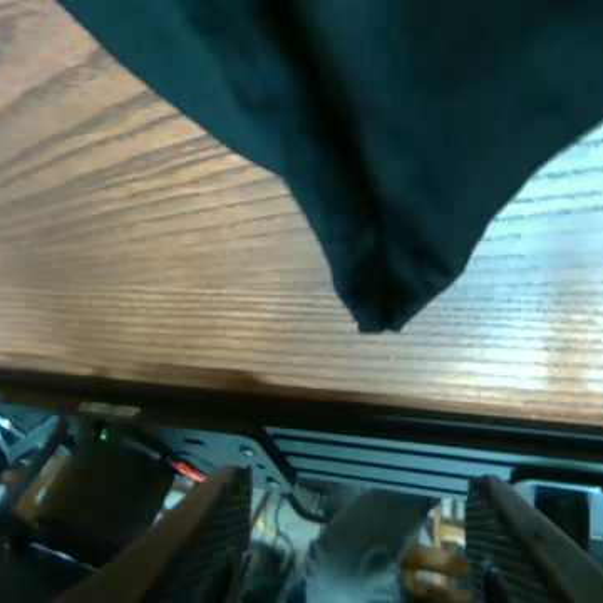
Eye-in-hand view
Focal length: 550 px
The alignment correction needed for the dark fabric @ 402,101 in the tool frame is 0.5 inches to the right and 2.2 inches up.
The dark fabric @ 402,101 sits 4.1 inches from the gripper's fingertips.
